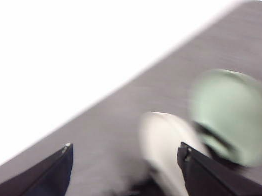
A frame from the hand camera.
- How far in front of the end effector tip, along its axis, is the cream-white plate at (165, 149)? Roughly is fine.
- around 34 centimeters
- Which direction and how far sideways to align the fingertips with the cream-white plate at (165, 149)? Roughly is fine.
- 9 centimeters to the right
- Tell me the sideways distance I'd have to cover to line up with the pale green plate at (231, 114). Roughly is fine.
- 24 centimeters to the right
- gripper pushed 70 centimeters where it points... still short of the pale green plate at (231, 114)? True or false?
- false
